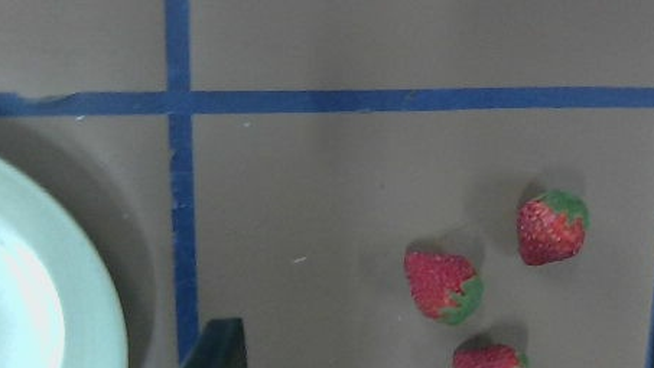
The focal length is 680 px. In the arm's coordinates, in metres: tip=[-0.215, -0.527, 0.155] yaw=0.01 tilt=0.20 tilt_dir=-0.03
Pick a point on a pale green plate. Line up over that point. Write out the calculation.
Pale green plate: at (26, 338)
Spot straight below the gripper: (362, 184)
Gap right in the picture ≈ -0.148 m
Gap up in the picture ≈ -0.058 m
Picture right, in the arm's axes = (cos(yaw), sin(yaw)) = (cos(0.01), sin(0.01)) = (1.000, 0.010)
Picture up, in the arm's axes = (-sin(yaw), cos(yaw)) = (-0.010, 1.000)
Move = gap right × picture right + gap up × picture up = -0.148 × (1.000, 0.010) + (-0.058) × (-0.010, 1.000) = (-0.147, -0.059) m
New position = tip + move = (-0.215, -0.527) + (-0.147, -0.059) = (-0.362, -0.586) m
Distance to move = √((-0.147)² + (-0.059)²) = 0.158 m
Lined up already (within 0.02 m)? 0.158 ≥ 0.02, so no
